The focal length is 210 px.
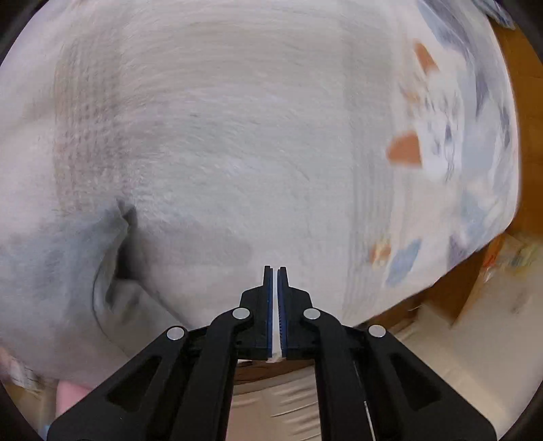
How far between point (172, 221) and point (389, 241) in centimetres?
25.8

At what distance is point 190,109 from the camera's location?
137 mm

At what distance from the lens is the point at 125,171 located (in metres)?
0.136

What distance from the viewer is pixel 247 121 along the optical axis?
0.506 feet

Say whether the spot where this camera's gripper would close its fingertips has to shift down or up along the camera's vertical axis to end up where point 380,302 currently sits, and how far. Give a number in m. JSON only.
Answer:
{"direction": "down", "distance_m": 0.096}

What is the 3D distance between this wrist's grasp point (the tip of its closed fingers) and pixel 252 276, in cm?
7.3

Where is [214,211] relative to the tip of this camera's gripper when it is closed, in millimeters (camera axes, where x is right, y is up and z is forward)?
(-48, 45, 40)

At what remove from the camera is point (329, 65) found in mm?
155

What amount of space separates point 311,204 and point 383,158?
0.107 m

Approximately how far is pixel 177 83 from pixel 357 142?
17.5 centimetres

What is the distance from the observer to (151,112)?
0.128m

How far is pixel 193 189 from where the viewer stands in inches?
6.26

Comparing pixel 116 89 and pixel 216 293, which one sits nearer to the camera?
pixel 116 89

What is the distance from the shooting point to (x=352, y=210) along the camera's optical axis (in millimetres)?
212

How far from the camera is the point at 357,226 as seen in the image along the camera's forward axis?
22.0 centimetres

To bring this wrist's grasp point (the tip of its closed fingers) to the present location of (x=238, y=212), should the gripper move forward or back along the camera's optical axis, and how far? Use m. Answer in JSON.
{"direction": "forward", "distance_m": 0.046}

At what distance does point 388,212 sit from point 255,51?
0.756ft

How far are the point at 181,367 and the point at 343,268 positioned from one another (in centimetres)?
21.4

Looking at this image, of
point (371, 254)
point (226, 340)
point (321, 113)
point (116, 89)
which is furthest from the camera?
point (371, 254)

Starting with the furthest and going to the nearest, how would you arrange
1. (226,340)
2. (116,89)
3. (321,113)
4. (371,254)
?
(371,254) → (321,113) → (116,89) → (226,340)

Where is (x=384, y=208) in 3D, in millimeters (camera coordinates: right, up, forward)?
(138, 15, 229)

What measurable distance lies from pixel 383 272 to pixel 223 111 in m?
0.285

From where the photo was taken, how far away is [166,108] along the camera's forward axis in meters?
0.131

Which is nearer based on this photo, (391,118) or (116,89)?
(116,89)

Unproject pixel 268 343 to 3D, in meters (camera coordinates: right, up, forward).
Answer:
(-0.001, -0.044, 0.067)

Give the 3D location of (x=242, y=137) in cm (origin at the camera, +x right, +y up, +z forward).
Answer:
(-2.3, 6.7, 15.7)

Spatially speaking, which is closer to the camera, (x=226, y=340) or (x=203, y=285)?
(x=226, y=340)
